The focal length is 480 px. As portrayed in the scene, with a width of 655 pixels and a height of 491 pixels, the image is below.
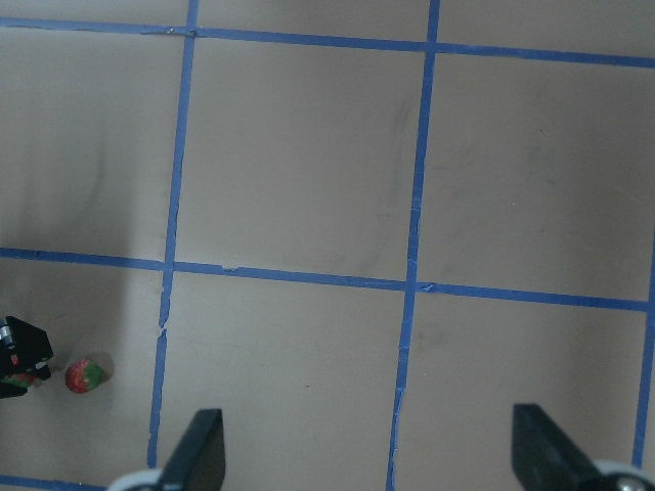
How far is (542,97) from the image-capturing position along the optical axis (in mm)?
466

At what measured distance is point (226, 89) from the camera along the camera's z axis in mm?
478

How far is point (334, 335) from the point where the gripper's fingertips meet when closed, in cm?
31.6

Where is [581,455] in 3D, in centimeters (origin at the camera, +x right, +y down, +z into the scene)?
(6.1, 5.0, 11.4)

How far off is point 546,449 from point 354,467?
392 mm

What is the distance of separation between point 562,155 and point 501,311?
0.537 feet

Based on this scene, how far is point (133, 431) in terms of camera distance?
48.3 centimetres

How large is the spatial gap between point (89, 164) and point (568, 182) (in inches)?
18.85

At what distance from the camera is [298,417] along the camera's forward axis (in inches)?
18.77

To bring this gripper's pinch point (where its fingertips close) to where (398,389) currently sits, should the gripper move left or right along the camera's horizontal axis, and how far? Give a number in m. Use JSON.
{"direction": "right", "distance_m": 0.057}

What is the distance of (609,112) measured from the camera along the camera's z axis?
18.23 inches

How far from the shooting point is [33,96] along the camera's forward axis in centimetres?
48.5

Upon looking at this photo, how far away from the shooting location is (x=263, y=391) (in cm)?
47.8

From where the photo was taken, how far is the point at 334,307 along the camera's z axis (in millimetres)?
475

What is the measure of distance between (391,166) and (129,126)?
0.878 ft

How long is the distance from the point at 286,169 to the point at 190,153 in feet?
0.320

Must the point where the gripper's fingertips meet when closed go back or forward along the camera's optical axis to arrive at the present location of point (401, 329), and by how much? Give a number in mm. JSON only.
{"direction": "forward", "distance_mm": 312}

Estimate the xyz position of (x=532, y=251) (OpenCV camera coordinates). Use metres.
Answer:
(0.200, 0.004, 0.467)

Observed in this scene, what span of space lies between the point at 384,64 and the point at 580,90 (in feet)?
0.635

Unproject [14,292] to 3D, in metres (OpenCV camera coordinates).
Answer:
(-0.323, 0.046, 0.487)

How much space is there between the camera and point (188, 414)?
0.481m

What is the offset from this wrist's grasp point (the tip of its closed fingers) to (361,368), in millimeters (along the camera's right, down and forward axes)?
(21, 64, 314)
